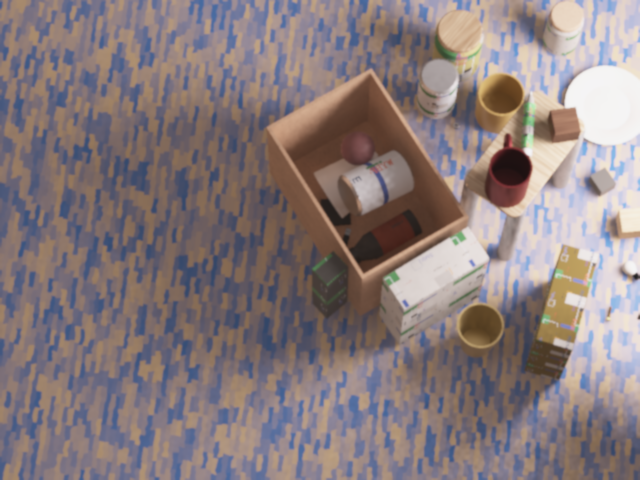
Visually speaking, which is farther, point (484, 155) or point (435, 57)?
point (435, 57)

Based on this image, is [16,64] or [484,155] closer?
[484,155]

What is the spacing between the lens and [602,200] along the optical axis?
11.848 ft

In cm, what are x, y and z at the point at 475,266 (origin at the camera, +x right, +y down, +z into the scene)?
(24.7, 4.2, 334.5)

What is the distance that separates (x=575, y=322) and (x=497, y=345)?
0.230 m

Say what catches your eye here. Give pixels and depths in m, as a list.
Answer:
- can (437, 88): 3.543 m
- jar (563, 28): 3.586 m

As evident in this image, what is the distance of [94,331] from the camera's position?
354.1 centimetres

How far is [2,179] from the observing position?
3.624 m

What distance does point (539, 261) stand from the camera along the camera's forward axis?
3578 millimetres

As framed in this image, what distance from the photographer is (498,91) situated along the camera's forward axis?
366.4cm

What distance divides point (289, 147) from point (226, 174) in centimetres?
14.0

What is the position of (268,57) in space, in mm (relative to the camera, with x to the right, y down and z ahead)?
(-90, -321, 3693)

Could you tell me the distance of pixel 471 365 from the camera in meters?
3.523

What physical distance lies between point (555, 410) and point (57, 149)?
0.965m

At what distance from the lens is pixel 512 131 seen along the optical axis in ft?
11.106

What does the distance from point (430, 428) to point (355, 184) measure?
427mm

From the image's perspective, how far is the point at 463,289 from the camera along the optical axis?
11.283 feet
